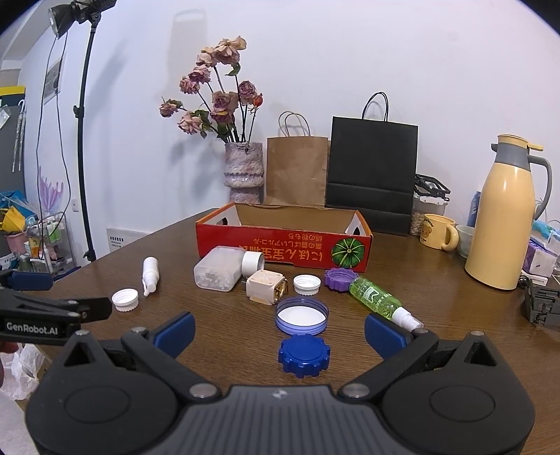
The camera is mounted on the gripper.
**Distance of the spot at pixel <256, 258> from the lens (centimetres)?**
The spot at pixel <256, 258> sits about 41.1 centimetres away.

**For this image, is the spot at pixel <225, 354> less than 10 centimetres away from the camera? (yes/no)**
No

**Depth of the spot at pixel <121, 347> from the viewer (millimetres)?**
Estimated at 74 millimetres.

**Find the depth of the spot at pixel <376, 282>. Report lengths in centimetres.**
Somewhere near 43.3 centimetres.

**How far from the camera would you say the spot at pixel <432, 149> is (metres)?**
It's roughly 0.700 metres from the lens.

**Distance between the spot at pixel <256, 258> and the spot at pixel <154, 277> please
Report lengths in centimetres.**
Straight line: 16.8 centimetres.

